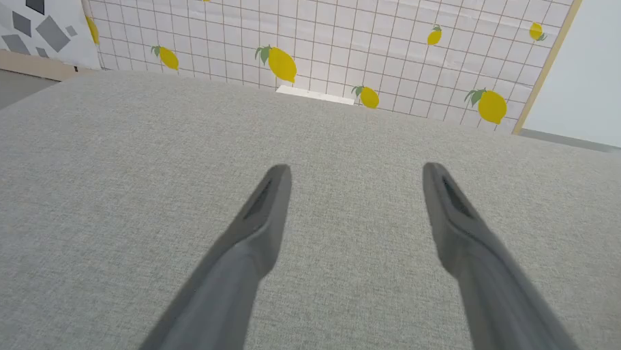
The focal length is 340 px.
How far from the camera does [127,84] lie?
1.302 feet

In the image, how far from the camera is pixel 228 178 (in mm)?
268

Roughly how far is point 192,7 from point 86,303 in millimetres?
801

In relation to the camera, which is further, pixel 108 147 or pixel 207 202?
pixel 108 147

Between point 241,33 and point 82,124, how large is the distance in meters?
0.59

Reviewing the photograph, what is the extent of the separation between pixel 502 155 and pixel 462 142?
42 mm

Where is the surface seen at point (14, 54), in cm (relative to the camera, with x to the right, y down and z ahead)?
(-85.6, -35.0, 100.4)

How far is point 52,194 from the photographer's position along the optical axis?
0.807ft

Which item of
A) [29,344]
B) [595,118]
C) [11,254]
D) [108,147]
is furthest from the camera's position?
[595,118]

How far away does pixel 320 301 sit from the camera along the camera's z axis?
0.19 meters

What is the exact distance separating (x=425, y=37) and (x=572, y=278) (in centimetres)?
64.8

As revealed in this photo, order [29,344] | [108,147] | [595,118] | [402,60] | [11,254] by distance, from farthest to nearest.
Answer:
[595,118], [402,60], [108,147], [11,254], [29,344]

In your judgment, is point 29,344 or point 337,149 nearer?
point 29,344

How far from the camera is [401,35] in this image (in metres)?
0.74

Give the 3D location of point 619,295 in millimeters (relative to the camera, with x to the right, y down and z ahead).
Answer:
(208, 82, 207)

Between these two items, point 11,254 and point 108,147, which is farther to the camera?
point 108,147

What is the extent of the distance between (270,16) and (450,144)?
2.001 ft

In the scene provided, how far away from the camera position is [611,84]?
841mm

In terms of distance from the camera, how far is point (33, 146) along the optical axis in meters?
0.29

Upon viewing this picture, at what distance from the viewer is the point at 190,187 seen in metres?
0.26

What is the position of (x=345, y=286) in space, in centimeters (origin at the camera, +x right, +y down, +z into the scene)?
(2.1, 6.5, 20.1)

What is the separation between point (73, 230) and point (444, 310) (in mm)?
230

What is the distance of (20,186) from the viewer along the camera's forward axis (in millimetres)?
251
